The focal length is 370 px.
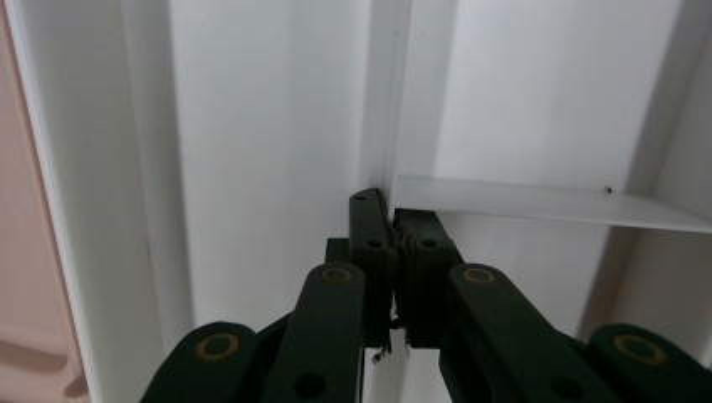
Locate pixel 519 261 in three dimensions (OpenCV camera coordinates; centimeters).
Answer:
(7.1, 2.6, 15.8)

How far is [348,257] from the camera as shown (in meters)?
0.090

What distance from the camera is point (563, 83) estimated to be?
0.473 ft

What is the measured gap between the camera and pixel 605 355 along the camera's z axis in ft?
0.181

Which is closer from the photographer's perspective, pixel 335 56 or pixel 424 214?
pixel 424 214

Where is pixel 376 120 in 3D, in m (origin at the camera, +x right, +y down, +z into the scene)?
(0.009, -0.033, 0.149)

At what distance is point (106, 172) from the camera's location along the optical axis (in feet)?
0.428

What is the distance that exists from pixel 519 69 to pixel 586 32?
2.7 cm

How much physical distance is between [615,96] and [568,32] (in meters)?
0.032

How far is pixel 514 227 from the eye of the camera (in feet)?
0.494

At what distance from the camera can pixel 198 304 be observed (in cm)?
18.7

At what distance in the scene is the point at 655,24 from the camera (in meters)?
0.136

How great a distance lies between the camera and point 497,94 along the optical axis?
0.481ft

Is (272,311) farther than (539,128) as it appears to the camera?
Yes

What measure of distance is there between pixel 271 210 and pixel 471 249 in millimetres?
92

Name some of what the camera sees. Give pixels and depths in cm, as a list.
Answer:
- thin white divider wall (382,101): 14.5 cm

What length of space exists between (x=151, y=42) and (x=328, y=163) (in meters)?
0.083

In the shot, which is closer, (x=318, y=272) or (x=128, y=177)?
(x=318, y=272)
